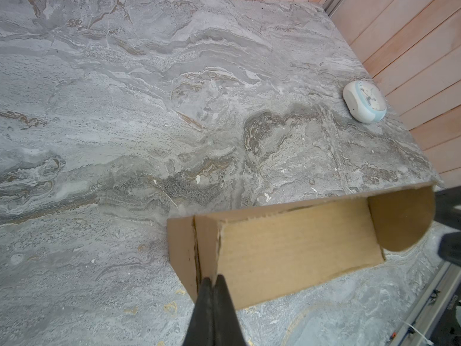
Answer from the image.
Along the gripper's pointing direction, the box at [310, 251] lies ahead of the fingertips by 4cm.
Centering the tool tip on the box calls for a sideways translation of 7cm to the right.
